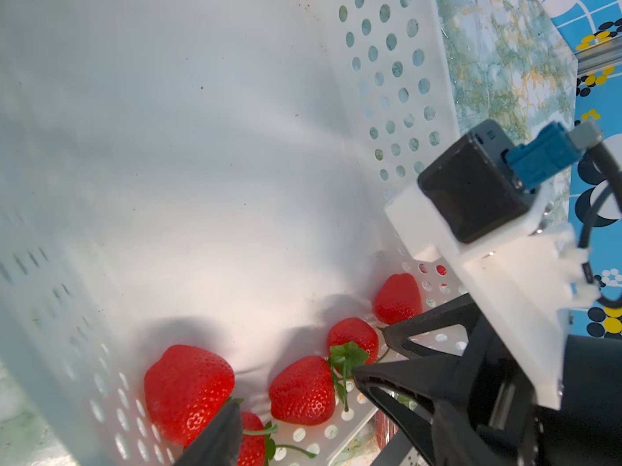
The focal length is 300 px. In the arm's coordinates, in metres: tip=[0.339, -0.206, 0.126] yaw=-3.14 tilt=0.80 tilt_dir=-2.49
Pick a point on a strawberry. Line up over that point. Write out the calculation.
Strawberry: at (187, 390)
Going straight down, the gripper lands at: (216, 336)
Gap right in the picture ≈ -0.022 m
Gap up in the picture ≈ -0.017 m
Picture right, in the arm's axes = (cos(yaw), sin(yaw)) = (cos(-3.14), sin(-3.14)) = (-1.000, -0.002)
Picture up, in the arm's axes = (-sin(yaw), cos(yaw)) = (0.002, -1.000)
Move = gap right × picture right + gap up × picture up = -0.022 × (-1.000, -0.002) + (-0.017) × (0.002, -1.000) = (0.022, 0.017) m
Goal = tip + move = (0.339, -0.206) + (0.022, 0.017) = (0.361, -0.189) m
Distance to move = √(0.022² + 0.017²) = 0.028 m
Already lined up (within 0.02 m)? 0.028 ≥ 0.02, so no
